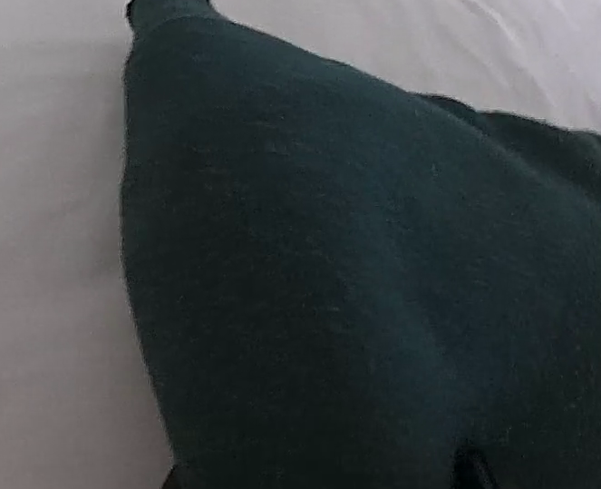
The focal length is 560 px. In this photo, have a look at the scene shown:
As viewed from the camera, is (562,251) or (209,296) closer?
(209,296)

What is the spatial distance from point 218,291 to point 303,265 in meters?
0.017

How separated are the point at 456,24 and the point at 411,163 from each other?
0.182 m

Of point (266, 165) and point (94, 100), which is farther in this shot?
point (94, 100)

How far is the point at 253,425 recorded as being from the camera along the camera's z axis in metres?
0.095

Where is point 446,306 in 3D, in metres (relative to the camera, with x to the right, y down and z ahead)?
(0.031, 0.013, 0.117)

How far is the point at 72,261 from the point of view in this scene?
15.5cm

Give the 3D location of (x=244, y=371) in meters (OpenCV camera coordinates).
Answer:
(-0.010, 0.023, 0.099)

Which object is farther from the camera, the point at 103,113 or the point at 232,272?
the point at 103,113

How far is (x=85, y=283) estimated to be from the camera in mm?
151

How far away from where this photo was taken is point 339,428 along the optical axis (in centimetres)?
9.2

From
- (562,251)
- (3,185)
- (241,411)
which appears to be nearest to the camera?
(241,411)

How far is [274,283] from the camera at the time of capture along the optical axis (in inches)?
4.11

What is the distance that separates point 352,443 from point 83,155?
0.136 meters

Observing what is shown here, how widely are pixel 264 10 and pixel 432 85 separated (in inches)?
3.36

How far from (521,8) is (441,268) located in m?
0.263

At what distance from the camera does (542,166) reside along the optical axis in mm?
162

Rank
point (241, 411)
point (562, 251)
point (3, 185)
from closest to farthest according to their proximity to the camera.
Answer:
point (241, 411)
point (562, 251)
point (3, 185)

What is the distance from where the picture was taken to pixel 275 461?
9.1 cm

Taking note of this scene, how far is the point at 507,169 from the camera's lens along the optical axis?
146 mm

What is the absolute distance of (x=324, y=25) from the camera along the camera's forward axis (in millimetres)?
246

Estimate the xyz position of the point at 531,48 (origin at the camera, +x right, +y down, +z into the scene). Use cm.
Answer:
(12.6, -11.3, 27.8)

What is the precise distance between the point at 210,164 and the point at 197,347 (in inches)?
1.56
